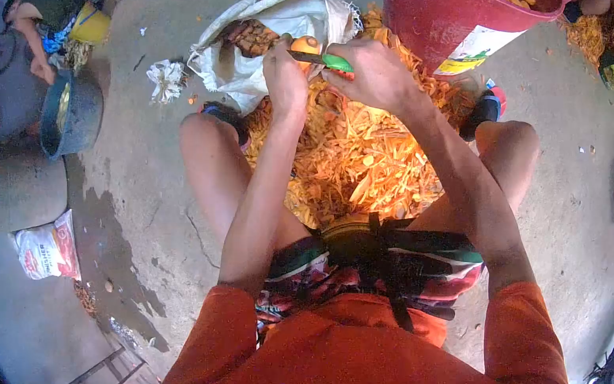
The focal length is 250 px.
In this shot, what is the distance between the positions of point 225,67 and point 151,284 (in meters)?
1.105

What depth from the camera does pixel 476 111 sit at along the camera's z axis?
693mm

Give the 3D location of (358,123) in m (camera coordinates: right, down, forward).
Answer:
(0.130, -0.174, 0.595)

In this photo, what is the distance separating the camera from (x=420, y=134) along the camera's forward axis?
0.293 metres

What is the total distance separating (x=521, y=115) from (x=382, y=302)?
2.938 feet

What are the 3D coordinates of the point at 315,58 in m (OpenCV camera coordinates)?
(0.008, -0.180, 0.298)

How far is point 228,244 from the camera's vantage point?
319 mm

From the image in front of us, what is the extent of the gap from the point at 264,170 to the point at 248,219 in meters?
0.067

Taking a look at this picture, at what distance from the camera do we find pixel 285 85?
0.285 metres

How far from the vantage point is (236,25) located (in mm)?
732

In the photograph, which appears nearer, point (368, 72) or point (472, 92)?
point (368, 72)

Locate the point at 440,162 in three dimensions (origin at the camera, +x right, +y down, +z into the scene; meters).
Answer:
(0.178, -0.038, 0.290)

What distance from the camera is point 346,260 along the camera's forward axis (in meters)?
0.453

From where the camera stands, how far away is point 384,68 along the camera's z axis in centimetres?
27.5

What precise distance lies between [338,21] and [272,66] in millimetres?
277

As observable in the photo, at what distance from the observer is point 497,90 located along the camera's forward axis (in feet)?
2.179

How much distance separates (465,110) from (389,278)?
2.206 feet

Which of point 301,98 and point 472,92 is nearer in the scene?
point 301,98

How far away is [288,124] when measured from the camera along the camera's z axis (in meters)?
0.303

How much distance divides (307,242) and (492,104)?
0.803m
